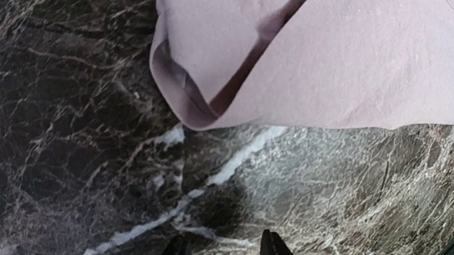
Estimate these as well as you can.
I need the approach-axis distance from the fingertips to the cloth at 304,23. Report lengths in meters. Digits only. 0.036
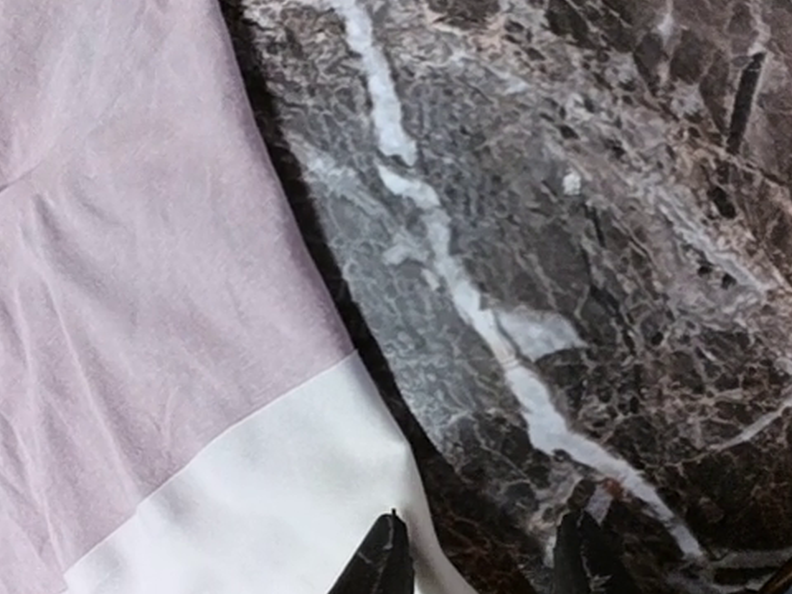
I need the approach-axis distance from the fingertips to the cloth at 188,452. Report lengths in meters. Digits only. 0.024
